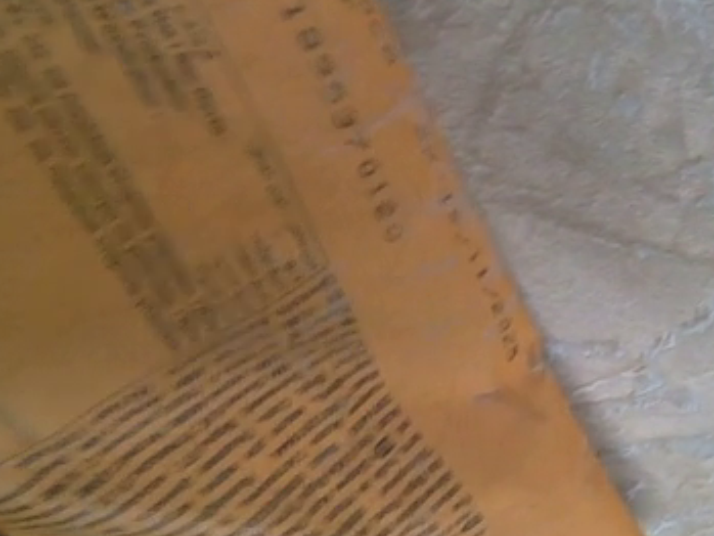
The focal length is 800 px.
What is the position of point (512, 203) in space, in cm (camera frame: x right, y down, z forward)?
(2.2, -0.9, 11.1)

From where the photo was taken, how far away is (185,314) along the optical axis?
96mm

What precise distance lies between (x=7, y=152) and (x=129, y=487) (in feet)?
0.140

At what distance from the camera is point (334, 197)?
0.096 metres

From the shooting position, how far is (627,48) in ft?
0.343

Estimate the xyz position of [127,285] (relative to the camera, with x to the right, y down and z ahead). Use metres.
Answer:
(-0.027, 0.002, 0.093)

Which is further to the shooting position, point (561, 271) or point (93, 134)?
point (561, 271)

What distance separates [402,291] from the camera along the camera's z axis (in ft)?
0.334

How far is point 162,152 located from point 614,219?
0.063 meters

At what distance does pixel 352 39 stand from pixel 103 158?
0.100ft

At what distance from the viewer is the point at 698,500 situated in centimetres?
13.7

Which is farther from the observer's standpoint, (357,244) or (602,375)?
(602,375)

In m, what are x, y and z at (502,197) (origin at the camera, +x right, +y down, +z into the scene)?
(0.020, -0.010, 0.110)

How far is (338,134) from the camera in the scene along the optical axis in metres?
0.094

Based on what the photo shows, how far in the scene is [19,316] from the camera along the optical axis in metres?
0.091

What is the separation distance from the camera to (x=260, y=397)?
0.331 ft

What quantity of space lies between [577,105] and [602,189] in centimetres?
1.3

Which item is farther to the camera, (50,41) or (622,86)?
(622,86)

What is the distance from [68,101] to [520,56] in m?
0.055

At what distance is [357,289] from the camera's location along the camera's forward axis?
10.0cm

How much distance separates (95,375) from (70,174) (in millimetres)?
24
